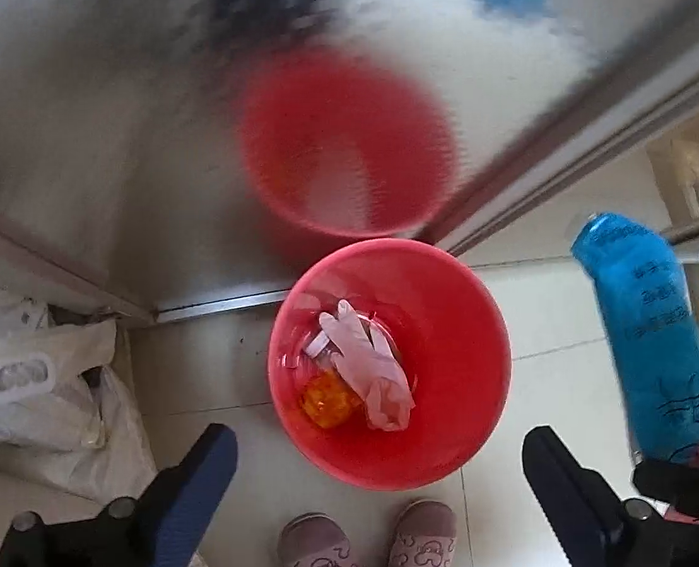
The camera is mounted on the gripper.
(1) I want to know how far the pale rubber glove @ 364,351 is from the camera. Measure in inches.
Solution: 17.4
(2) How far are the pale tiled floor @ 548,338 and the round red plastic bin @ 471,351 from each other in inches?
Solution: 12.6
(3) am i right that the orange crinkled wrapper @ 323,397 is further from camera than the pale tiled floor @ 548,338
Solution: No.
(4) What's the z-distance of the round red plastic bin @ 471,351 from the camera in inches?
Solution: 14.4
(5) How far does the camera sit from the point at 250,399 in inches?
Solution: 19.3
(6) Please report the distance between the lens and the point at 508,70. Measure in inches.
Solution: 4.8
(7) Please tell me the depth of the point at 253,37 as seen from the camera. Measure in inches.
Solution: 3.7
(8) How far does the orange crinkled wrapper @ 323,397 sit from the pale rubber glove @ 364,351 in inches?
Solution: 2.8
